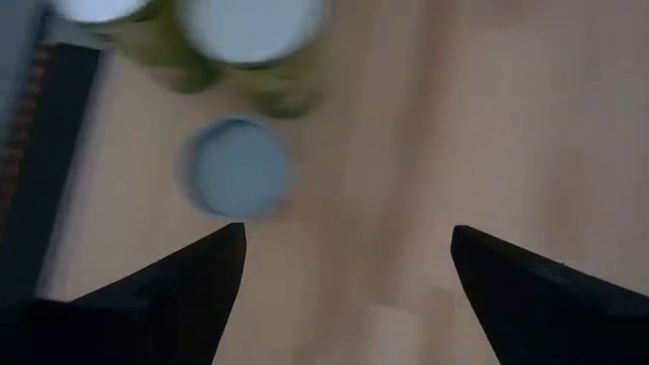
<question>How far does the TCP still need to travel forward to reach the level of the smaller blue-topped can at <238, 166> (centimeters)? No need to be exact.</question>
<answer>The smaller blue-topped can at <238, 166> is 9 centimeters ahead.</answer>
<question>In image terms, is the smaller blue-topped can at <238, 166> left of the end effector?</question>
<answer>yes</answer>
